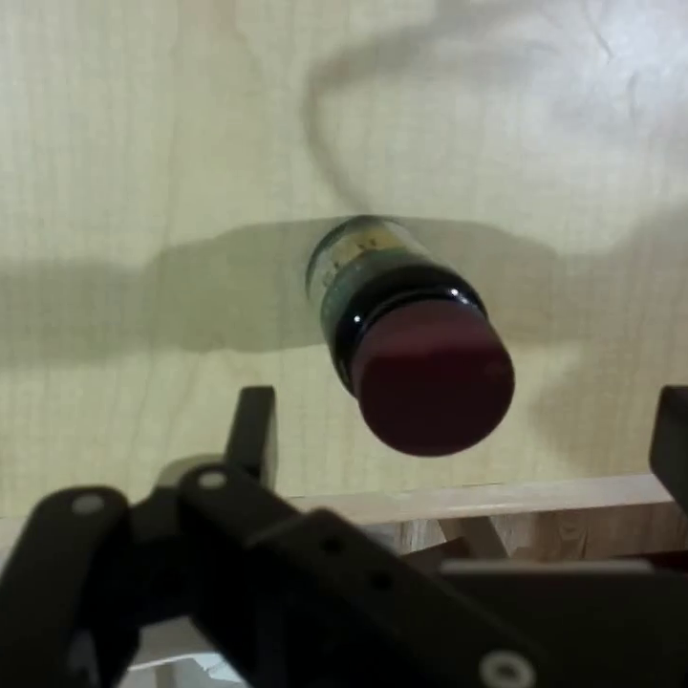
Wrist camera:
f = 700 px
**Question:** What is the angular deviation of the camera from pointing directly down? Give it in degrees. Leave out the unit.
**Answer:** 24

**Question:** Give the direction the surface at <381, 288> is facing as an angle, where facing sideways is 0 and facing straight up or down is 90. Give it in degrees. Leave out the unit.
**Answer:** 14

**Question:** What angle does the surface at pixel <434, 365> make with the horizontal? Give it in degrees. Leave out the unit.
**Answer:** 7

